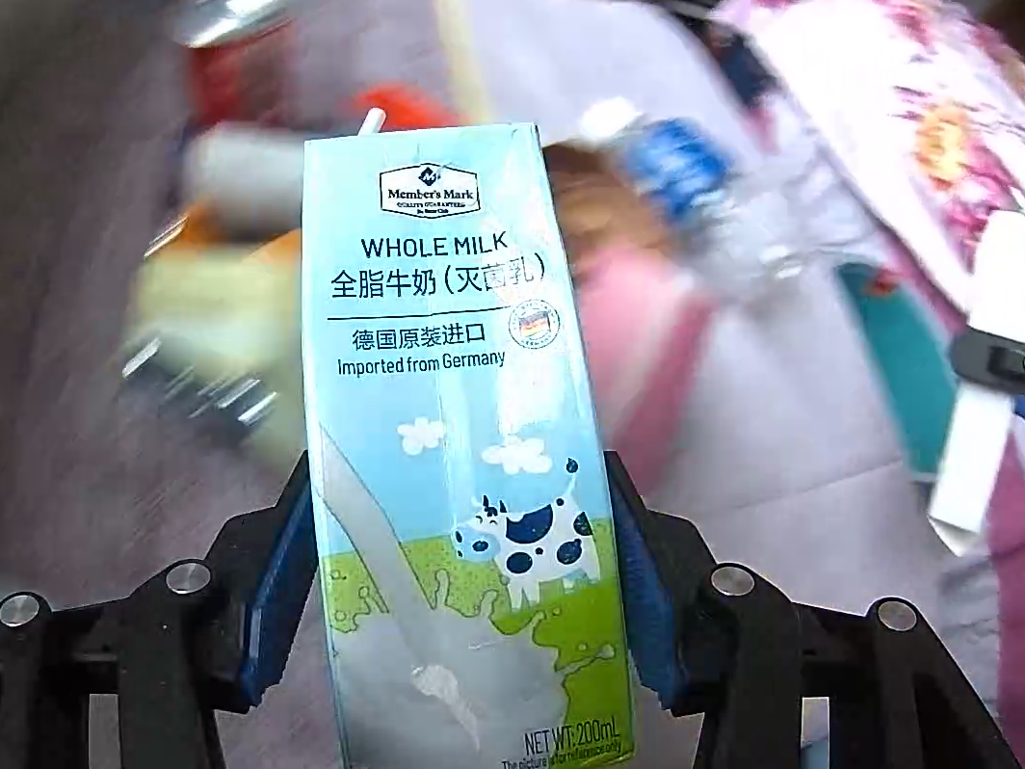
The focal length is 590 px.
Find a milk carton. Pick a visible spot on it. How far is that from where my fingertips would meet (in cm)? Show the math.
Where the fingertips would meet: at (456, 476), depth ≈ 13.1 cm
Milk carton: at (454, 452), depth ≈ 9.8 cm
Ahead = object depth − fingertip depth = 9.8 − 13.1 = -3.3 cm
Right of the fingertips ≈ 0.0 cm
Down from the fingertips ≈ -1.3 cm
Distance = √(ahead² + right² + down²) = √((-3.3)² + 0.0² + (-1.3)²) = 3.5 cm
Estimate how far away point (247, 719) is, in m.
0.184
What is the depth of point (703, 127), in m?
0.439
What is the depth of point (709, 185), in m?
0.310
